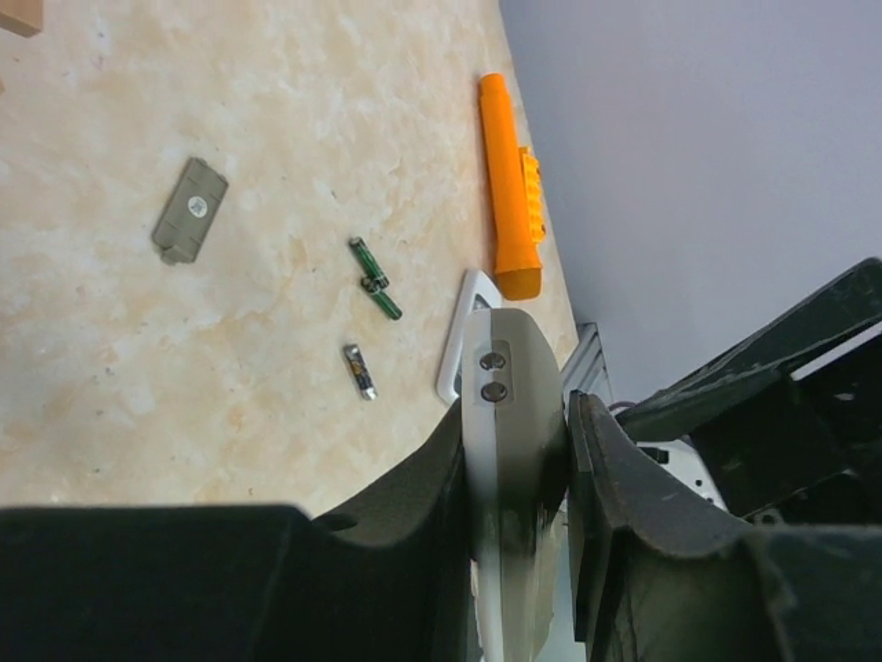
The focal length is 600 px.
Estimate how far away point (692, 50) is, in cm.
68.4
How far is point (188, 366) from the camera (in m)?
0.313
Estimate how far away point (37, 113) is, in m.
0.257
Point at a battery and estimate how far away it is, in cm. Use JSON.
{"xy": [352, 355], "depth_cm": 41.9}
